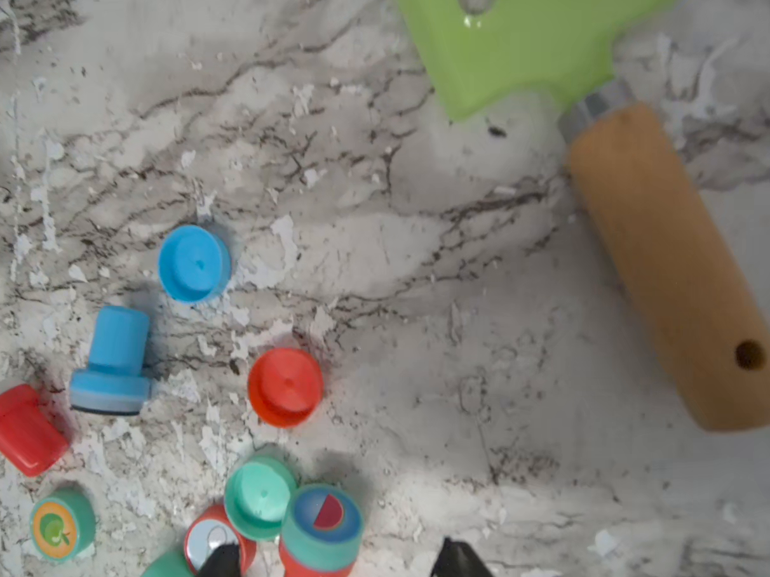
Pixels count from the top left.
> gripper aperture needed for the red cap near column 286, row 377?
About 27 millimeters.
